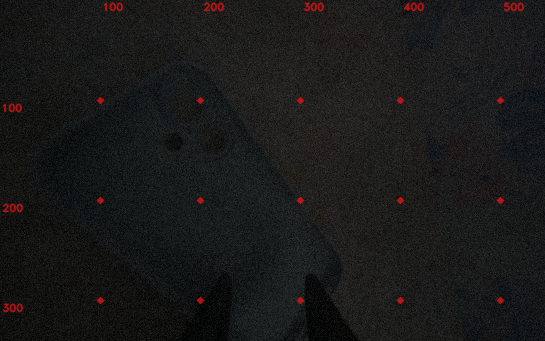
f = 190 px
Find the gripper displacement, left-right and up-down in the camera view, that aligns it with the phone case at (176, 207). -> 0.042 meters left / 0.034 meters up.
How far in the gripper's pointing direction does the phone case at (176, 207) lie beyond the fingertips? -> 0.014 meters.
